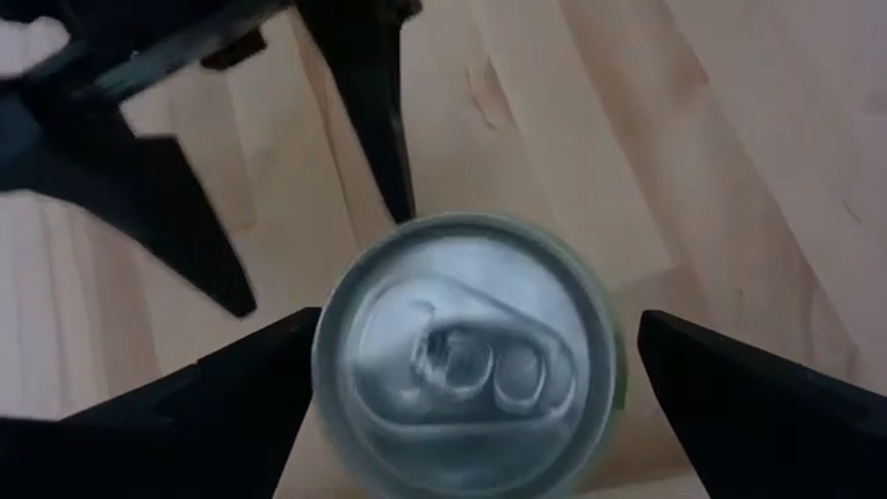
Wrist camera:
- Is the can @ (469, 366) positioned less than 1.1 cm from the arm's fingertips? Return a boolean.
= false
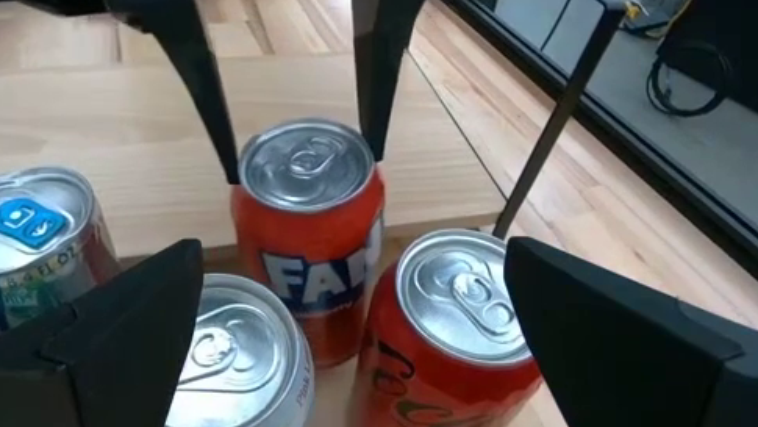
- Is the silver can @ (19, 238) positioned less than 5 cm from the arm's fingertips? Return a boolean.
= false
